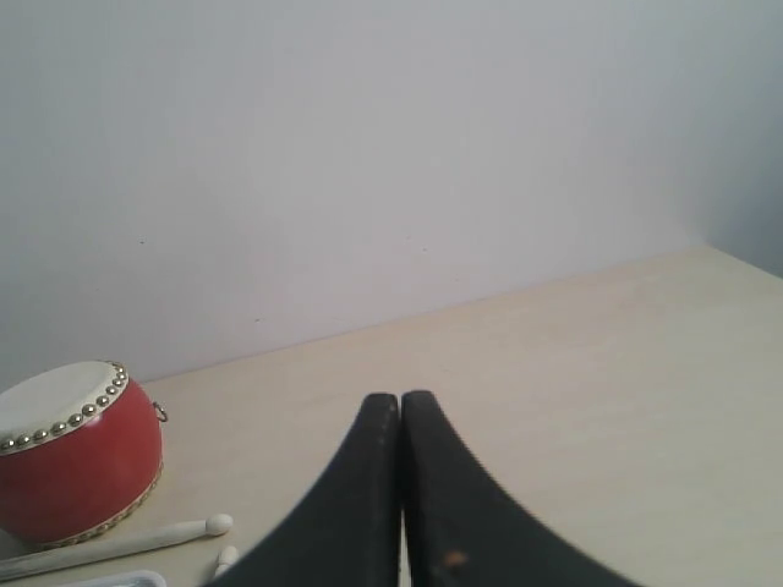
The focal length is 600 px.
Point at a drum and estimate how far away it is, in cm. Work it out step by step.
Position in the image: (77, 470)
Edges: (83, 362), (83, 538)
Span in pixels = 538 - 362 = 176 px
True span: about 13.8 cm
Distance from the camera = focal length * true span / span in pixels = 600 * 13.8 / 176 = 47.0 cm
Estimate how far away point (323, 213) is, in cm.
64.4
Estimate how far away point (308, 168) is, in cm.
62.2
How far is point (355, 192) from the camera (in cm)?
63.8
